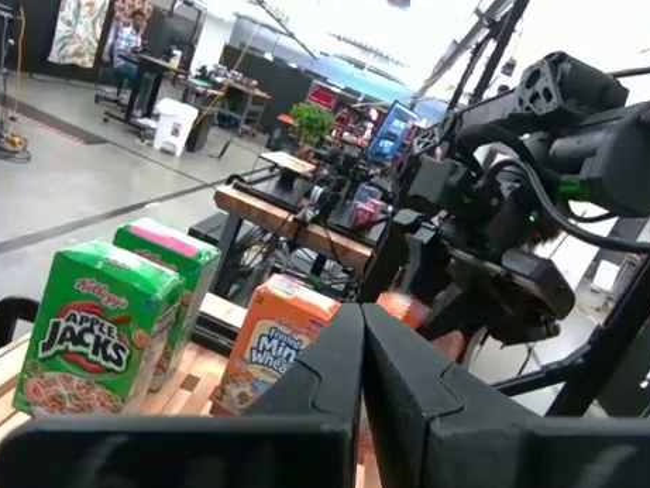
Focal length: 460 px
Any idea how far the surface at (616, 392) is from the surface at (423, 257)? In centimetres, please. approx. 343.2 cm
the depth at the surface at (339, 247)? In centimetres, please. approx. 169.8 cm
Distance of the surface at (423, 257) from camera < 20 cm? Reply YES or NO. NO
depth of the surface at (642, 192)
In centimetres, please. approx. 31.3 cm
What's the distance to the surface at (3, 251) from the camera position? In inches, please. approx. 89.9 in
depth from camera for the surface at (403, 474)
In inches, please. approx. 2.8 in
